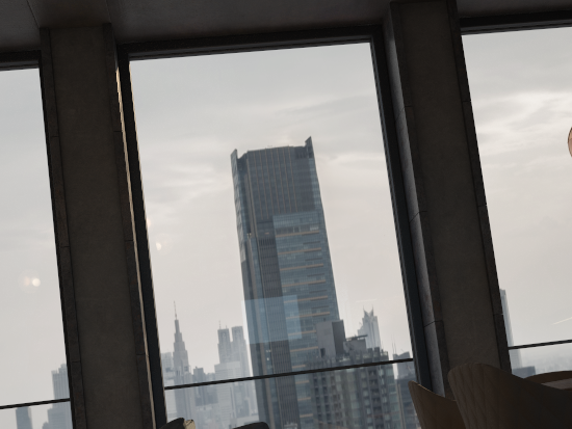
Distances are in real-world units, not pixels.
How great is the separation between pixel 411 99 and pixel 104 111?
65.5 inches

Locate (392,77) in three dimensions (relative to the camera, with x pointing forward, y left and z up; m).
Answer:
(5.34, -0.61, 0.77)

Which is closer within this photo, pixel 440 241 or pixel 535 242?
pixel 440 241

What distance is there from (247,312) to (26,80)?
5.91ft

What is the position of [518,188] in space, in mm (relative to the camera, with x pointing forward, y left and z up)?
(5389, -1356, 149)

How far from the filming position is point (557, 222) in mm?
5356

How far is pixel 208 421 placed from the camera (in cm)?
492

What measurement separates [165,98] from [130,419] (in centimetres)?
185

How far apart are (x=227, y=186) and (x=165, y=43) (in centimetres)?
89

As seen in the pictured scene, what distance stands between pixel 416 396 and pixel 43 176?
2946mm

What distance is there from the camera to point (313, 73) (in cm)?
546

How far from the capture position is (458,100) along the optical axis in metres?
5.20

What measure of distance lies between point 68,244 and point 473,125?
2285mm

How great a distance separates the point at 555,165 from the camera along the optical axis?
17.9 feet

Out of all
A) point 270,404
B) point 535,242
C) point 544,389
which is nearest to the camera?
point 544,389

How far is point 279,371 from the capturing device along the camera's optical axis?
5020mm

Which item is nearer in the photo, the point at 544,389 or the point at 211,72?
the point at 544,389

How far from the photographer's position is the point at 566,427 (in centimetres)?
223

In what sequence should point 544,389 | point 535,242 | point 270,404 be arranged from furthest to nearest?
point 535,242 > point 270,404 > point 544,389

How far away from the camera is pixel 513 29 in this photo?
5627 mm

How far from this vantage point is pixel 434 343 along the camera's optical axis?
489 centimetres

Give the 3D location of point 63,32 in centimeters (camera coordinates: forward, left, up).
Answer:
(511, 119, 97)

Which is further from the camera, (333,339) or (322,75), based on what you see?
(322,75)
